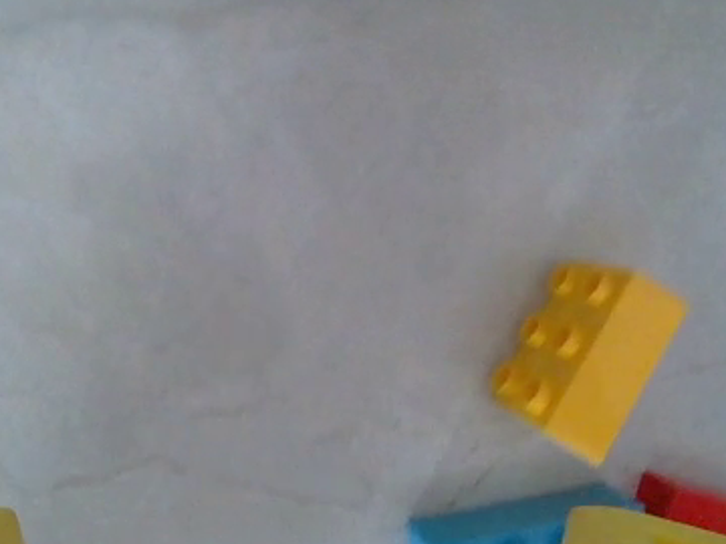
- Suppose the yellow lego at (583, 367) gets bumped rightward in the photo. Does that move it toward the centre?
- no
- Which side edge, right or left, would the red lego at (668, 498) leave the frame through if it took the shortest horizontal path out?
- right
